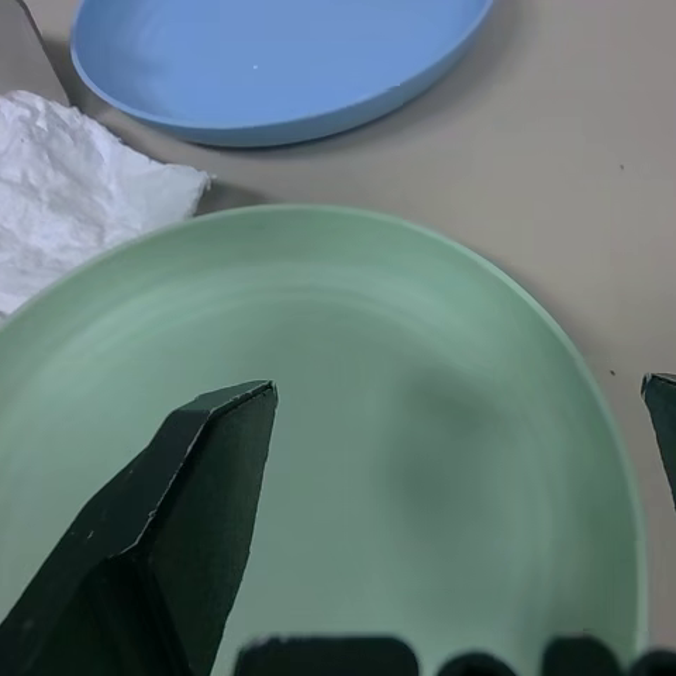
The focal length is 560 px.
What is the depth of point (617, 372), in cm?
16.5
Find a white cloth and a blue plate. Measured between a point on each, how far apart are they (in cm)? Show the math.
White cloth: pixel (59, 193), depth ≈ 19.9 cm
Blue plate: pixel (157, 76), depth ≈ 24.7 cm
Offset across the image ≈ 6.7 cm
Depth offset = 24.7 - 19.9 = 4.8 cm
Distance = √(offset across the image² + depth offset²) = √(6.7² + 4.8²) = 8.2 cm
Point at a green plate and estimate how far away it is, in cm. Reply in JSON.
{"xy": [448, 507], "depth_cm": 15.2}
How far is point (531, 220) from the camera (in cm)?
19.5
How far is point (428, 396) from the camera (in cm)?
16.8
